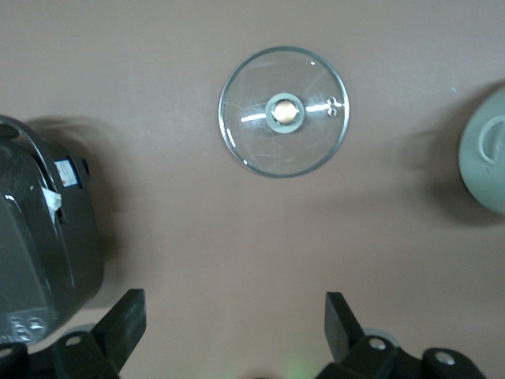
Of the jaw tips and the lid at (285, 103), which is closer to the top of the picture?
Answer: the lid at (285, 103)
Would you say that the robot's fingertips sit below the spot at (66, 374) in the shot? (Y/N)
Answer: N
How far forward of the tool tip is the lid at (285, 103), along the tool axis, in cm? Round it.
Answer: approx. 38 cm
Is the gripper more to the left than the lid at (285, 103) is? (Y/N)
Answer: Y
